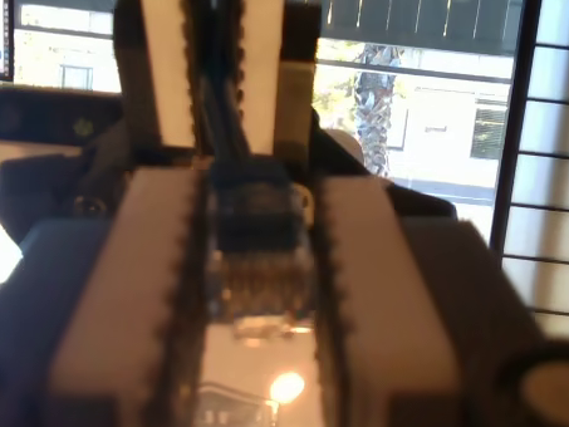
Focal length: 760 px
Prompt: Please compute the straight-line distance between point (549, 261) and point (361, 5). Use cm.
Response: About 107.5 cm, straight-line.

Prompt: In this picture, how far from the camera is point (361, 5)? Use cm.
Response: 268.2 cm.

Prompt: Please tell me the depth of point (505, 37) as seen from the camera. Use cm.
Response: Looks like 258.6 cm.

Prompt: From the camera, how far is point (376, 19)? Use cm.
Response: 268.3 cm.

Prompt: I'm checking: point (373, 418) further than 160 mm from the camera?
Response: No.

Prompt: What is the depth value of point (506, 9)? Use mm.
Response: Depth: 2580 mm.

